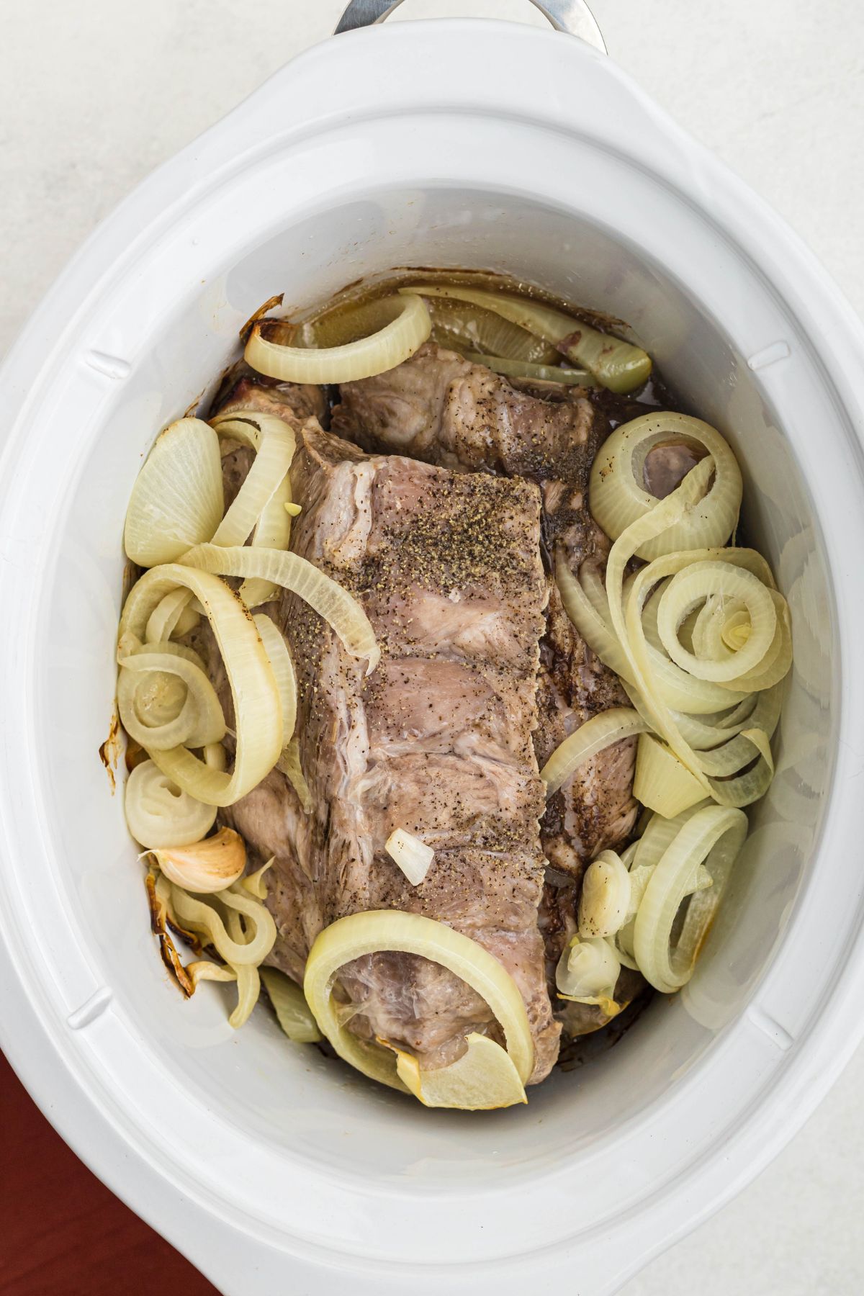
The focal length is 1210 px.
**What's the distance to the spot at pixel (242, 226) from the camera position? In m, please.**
0.301 meters

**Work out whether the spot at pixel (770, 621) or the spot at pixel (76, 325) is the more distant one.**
the spot at pixel (770, 621)

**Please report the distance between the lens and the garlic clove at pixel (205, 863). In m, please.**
0.343 meters

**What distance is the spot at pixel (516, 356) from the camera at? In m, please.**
0.382 meters

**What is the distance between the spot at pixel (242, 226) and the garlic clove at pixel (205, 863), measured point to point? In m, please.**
0.172 meters

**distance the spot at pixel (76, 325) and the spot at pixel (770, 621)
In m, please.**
0.200 meters

